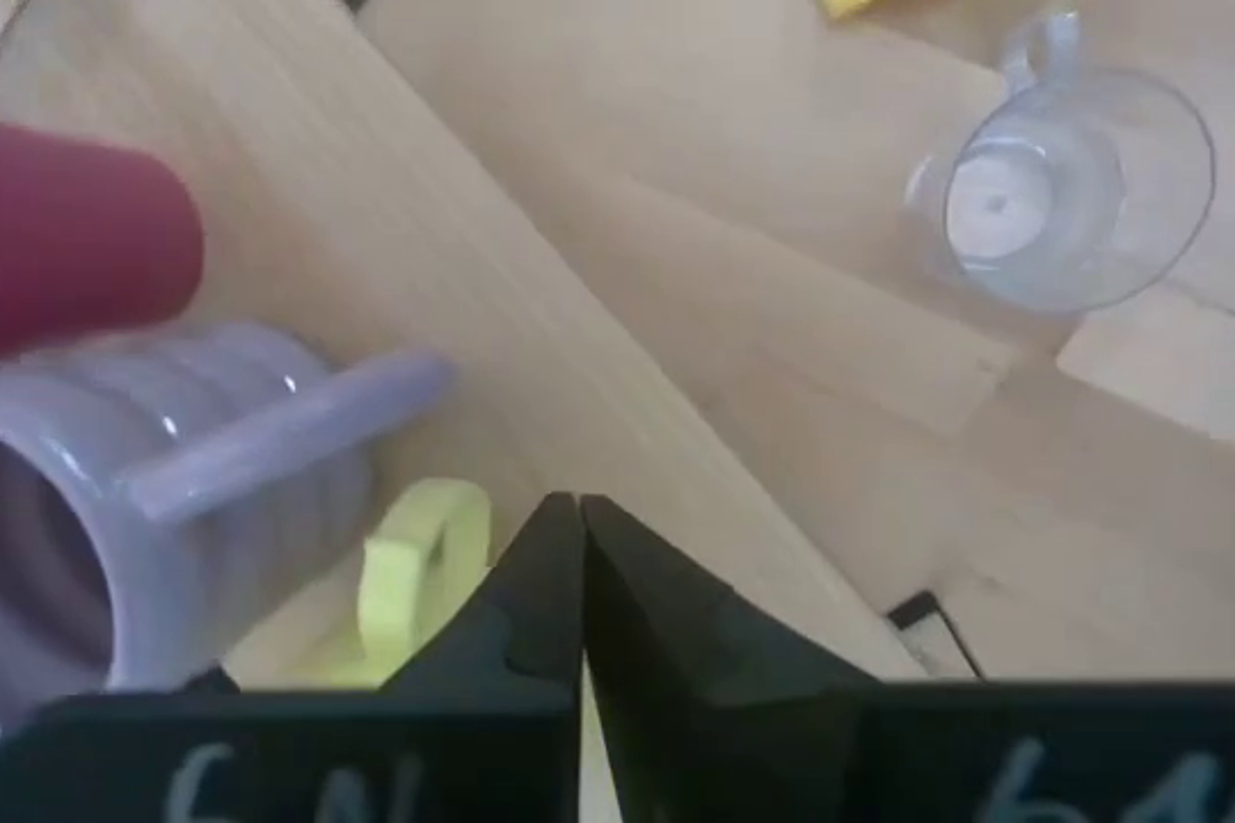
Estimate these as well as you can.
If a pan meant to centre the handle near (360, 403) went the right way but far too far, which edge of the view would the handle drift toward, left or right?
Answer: Right
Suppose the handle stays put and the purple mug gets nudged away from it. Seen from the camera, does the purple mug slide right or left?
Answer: Left
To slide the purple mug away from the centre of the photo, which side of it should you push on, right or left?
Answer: Right
